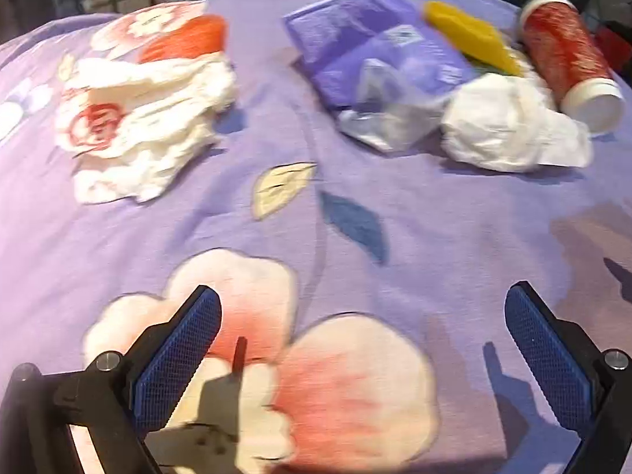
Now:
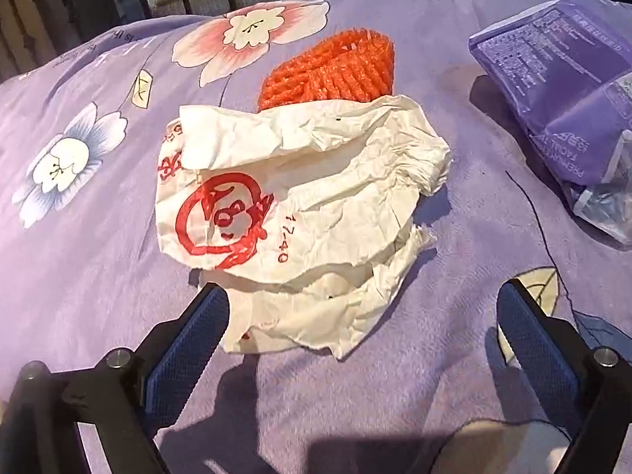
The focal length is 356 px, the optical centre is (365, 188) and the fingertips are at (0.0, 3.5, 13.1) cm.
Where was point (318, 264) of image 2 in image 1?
[138, 144]
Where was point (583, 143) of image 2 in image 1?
[345, 75]
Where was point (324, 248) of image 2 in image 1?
[144, 136]
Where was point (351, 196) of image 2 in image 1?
[167, 109]
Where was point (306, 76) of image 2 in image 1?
[165, 46]
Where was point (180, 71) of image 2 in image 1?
[94, 54]
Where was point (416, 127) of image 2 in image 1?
[221, 70]
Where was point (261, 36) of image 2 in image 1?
[154, 27]
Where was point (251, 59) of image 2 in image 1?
[143, 43]
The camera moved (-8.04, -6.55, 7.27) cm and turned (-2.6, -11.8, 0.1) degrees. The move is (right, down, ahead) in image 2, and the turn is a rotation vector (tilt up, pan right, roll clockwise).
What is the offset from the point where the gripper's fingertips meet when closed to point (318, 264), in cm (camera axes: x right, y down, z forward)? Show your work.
Same point in image 1: (138, 144)
Lens distortion: too large to triangulate
Depth ≈ 13.5 cm
Right of the camera = (x − centre x) × depth / focal length = (318 − 365) × 13.5 / 356 = -1.8 cm
Down from the camera = (y − centre y) × depth / focal length = (264 − 188) × 13.5 / 356 = 2.9 cm
From the fingertips = (right, down, depth) − fingertips = (-1.8, 2.9, 13.5) − (0.0, 3.5, 13.1) = (-1.8, -0.6, 0.4) cm
Between the fingers? maybe
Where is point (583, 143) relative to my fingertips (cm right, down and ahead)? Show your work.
Same point in image 1: (345, 75)
Lens distortion: too large to triangulate
Depth ≈ 16.2 cm
Right of the camera ≈ 11.5 cm
Down from the camera ≈ -2.4 cm
From the fingertips = (right, down, depth) − fingertips = (11.5, -2.4, 16.2) − (0.0, 3.5, 13.1) = (11.5, -5.9, 3.1) cm
Between the fingers? no
